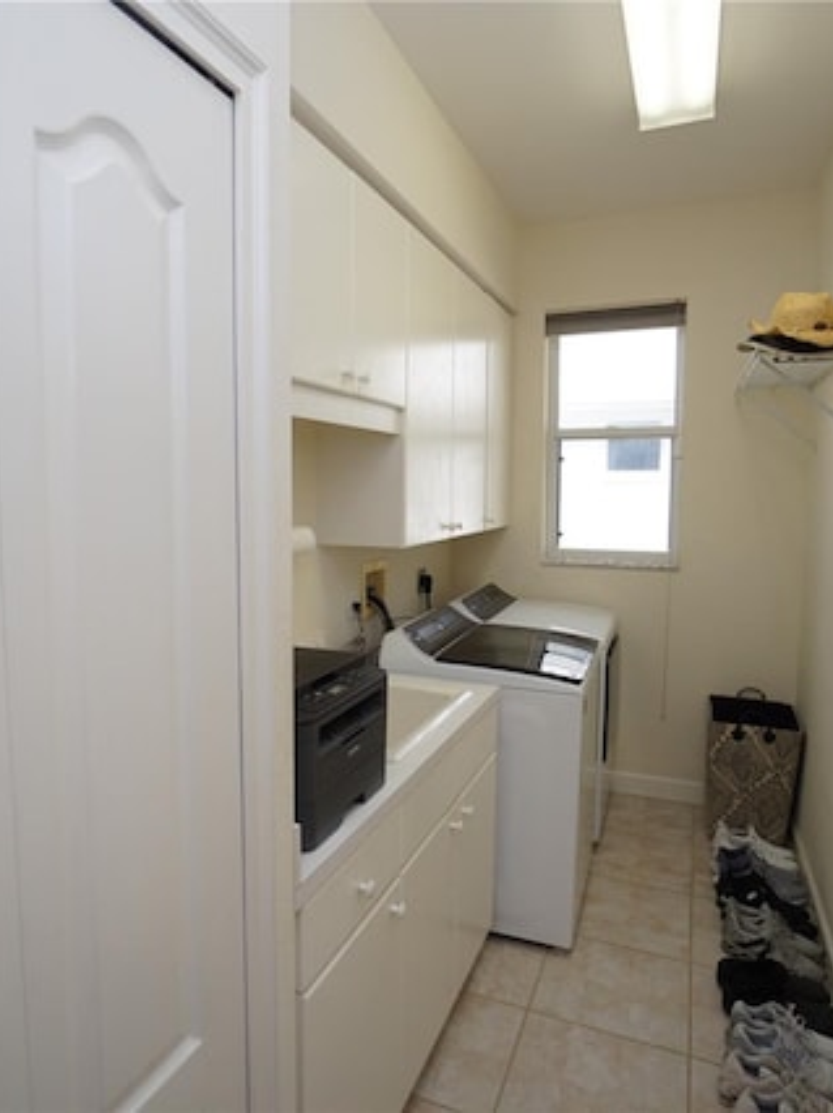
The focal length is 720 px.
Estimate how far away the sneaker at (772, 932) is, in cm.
232.6
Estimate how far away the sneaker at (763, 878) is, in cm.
259.4
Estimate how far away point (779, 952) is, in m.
2.223
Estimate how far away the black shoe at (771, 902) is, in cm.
248.5
